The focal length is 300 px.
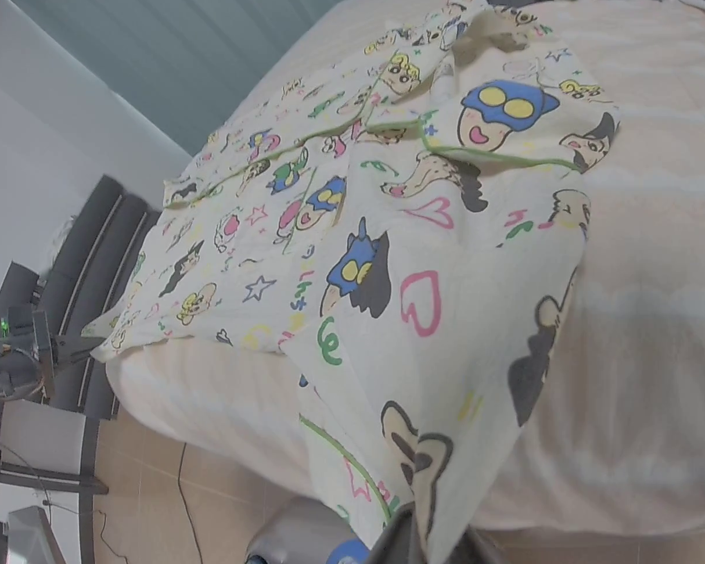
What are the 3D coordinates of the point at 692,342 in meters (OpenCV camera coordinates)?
(0.138, 0.017, 0.072)

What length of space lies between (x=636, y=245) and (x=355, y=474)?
17.0 centimetres

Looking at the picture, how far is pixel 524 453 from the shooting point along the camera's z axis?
9.4 cm

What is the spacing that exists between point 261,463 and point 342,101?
0.350 metres

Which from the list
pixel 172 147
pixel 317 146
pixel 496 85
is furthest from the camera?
pixel 172 147

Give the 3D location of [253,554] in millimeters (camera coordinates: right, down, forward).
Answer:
(-155, 347, 299)

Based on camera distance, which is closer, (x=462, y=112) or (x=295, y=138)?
(x=462, y=112)

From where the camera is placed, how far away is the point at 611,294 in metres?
0.102

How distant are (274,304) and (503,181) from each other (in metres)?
0.140

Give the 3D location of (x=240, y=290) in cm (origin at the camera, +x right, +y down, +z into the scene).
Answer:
(-7.9, 0.4, 21.2)

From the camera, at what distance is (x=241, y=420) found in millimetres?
190

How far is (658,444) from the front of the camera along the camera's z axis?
0.067 meters

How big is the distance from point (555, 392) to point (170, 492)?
121.3cm

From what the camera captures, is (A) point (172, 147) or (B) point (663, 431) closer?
(B) point (663, 431)

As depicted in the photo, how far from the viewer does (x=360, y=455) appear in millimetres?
111

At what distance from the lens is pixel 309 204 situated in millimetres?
220

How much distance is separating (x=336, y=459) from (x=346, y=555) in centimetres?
25.3

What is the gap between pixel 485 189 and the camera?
0.436ft

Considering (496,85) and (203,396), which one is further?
(203,396)

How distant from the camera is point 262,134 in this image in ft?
1.303

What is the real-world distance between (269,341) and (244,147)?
34.1cm

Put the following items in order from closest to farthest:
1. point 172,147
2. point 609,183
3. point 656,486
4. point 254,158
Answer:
point 656,486 → point 609,183 → point 254,158 → point 172,147

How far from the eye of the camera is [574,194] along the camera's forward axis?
0.101 metres
